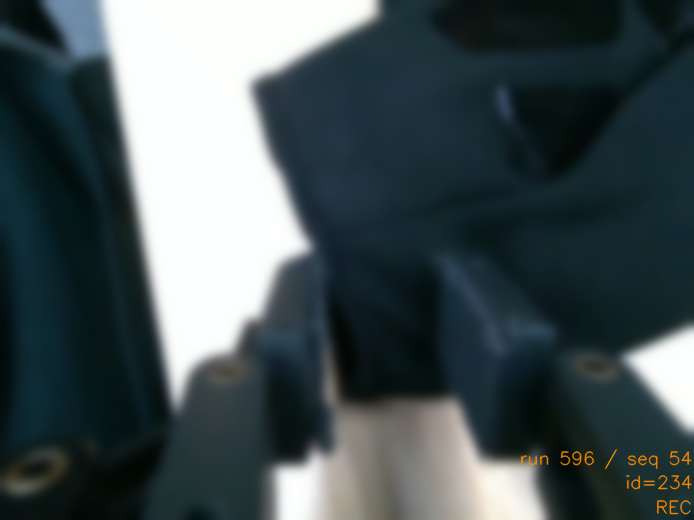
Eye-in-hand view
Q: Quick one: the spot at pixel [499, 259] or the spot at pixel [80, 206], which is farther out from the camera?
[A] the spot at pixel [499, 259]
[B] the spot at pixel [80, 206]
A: B
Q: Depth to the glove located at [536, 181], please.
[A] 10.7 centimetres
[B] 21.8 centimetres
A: A
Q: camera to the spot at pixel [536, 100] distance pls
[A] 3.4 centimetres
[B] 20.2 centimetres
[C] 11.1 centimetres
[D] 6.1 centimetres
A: C
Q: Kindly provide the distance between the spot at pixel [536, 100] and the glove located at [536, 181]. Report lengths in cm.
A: 2.0 centimetres.
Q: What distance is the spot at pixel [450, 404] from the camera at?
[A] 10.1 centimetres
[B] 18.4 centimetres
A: A
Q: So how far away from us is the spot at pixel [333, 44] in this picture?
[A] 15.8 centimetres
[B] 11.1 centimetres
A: B
